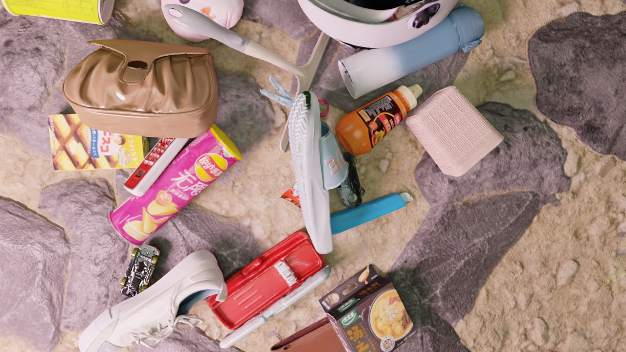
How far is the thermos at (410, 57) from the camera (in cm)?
68.2
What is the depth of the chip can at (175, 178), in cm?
68.9
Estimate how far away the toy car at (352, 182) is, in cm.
71.6
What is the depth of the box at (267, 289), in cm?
70.0
